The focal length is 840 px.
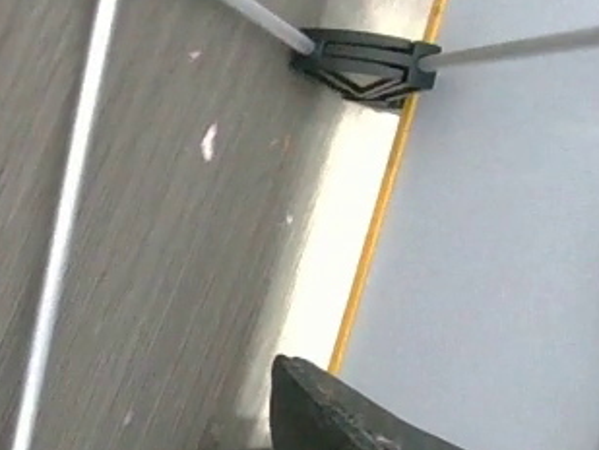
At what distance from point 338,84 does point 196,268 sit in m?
0.09

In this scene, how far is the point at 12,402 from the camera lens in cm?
18.9

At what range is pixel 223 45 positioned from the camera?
23.5 centimetres

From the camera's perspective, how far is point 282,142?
0.908ft

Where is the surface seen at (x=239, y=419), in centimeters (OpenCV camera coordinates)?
(-2.1, 6.8, 29.5)

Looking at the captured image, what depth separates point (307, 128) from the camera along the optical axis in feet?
0.95

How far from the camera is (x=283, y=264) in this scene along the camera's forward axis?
297mm

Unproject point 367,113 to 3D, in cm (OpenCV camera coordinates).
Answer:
(2.3, -4.1, 32.9)

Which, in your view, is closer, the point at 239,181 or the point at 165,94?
the point at 165,94

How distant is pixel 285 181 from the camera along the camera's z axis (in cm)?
28.5

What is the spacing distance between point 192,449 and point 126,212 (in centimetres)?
9.8

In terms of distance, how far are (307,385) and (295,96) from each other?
0.535 ft

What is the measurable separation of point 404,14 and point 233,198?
0.12m

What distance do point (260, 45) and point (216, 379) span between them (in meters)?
0.11

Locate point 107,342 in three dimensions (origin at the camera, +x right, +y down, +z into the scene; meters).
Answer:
(-0.051, 0.031, 0.218)

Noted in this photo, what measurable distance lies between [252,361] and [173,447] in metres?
0.05

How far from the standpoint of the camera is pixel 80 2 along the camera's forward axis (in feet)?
0.59

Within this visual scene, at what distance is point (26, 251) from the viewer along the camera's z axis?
183mm

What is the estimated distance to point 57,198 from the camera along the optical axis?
0.19 meters
